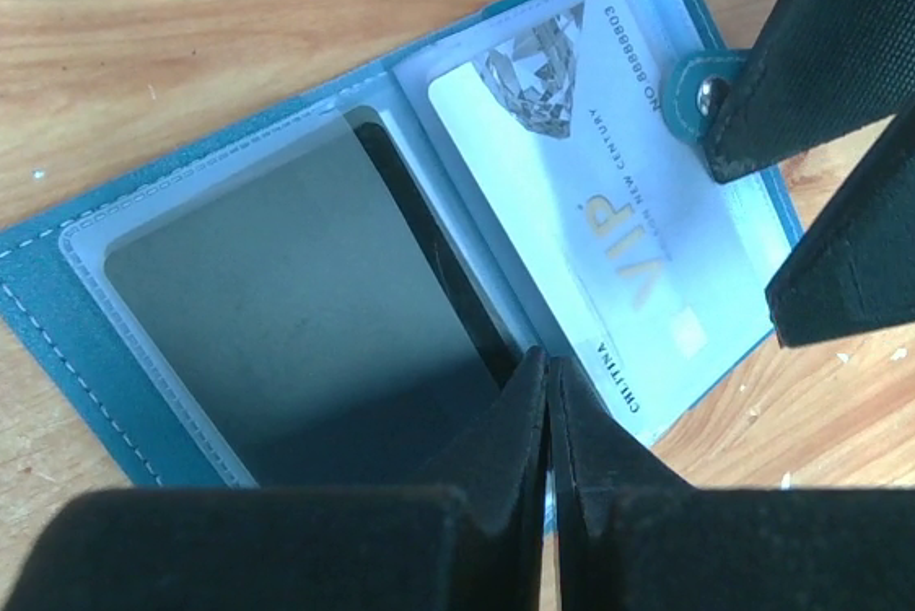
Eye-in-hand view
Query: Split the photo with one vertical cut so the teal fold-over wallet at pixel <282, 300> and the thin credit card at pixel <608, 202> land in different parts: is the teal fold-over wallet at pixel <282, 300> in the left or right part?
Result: left
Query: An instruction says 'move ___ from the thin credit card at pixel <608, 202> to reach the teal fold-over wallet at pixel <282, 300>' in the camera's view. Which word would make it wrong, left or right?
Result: right
